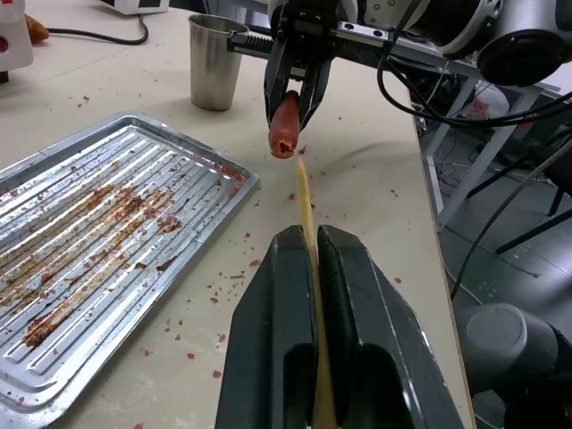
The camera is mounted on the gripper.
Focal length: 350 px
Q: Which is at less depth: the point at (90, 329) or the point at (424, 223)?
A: The point at (90, 329) is closest.
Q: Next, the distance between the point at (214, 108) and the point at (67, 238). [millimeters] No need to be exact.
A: Around 229 mm.
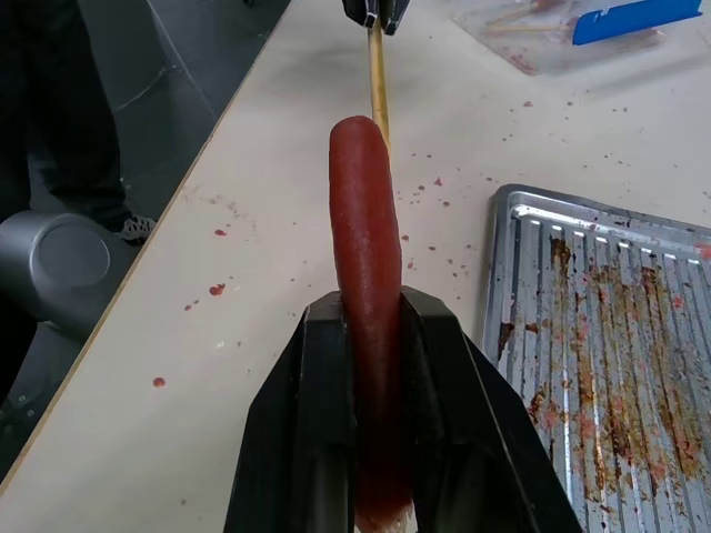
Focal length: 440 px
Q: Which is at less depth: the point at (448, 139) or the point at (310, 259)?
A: The point at (310, 259) is closest.
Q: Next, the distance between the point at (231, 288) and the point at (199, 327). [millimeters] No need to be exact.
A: Around 24 mm.
